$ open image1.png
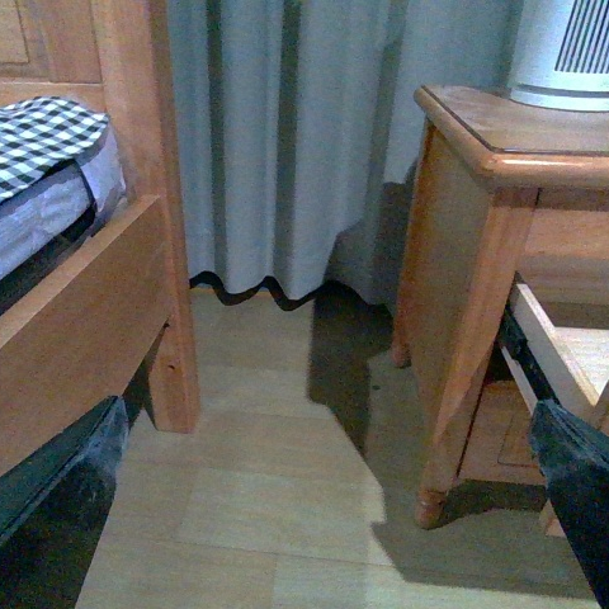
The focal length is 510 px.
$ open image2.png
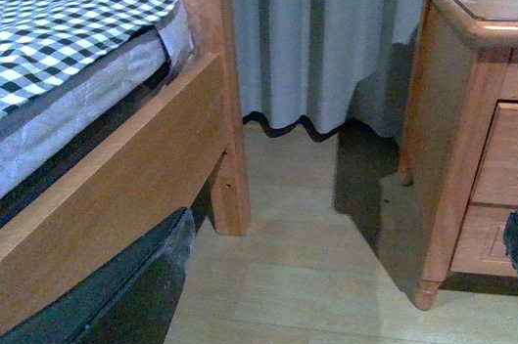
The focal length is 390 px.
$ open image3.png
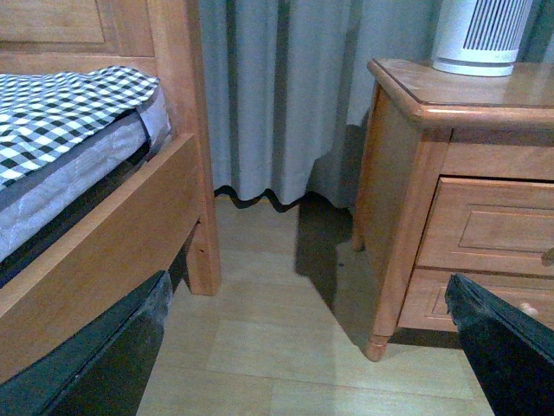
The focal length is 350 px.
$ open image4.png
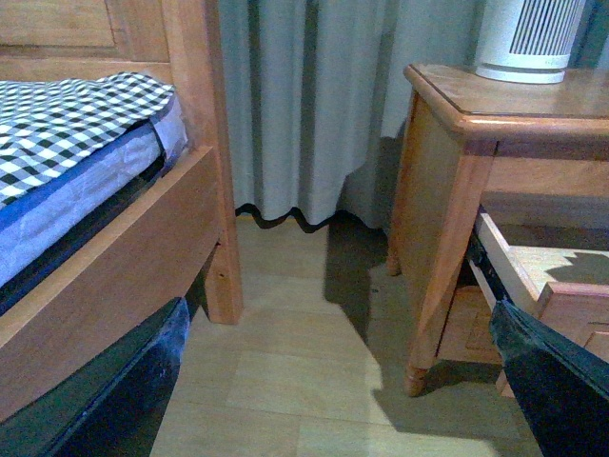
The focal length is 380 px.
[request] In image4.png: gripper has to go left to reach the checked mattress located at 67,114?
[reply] yep
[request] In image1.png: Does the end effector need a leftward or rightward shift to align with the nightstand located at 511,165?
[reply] right
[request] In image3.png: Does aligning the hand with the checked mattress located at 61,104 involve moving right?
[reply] nope
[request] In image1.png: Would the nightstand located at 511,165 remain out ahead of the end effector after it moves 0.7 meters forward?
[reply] nope
